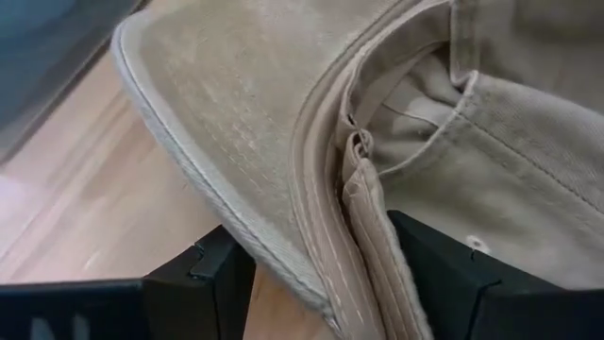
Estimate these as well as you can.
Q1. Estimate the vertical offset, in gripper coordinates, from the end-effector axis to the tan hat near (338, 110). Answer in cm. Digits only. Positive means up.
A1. 3.8

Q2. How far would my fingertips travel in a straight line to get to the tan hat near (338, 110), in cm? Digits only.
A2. 4.3

